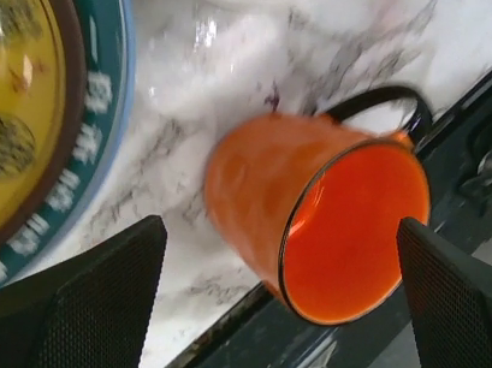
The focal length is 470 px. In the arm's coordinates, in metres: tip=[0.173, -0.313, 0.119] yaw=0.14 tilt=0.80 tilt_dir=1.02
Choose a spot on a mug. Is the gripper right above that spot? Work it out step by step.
Mug: at (321, 226)
Going straight down, the gripper lands at: (167, 152)
Offset right in the image ~ 0.076 m
Offset up in the image ~ -0.050 m
Image right, in the arm's axes = (cos(yaw), sin(yaw)) = (cos(0.14), sin(0.14)) = (0.990, 0.140)
Image up, in the arm's axes = (-sin(yaw), cos(yaw)) = (-0.140, 0.990)
Move = offset right * image right + offset up * image up = 0.076 * (0.990, 0.140) + (-0.050) * (-0.140, 0.990) = (0.082, -0.039) m
Target = tip + move = (0.173, -0.313) + (0.082, -0.039) = (0.255, -0.352) m
Length of the move = sqrt(0.082**2 + (-0.039)**2) = 0.091 m
Lined up (within 0.02 m)? 0.091 >= 0.02, so no
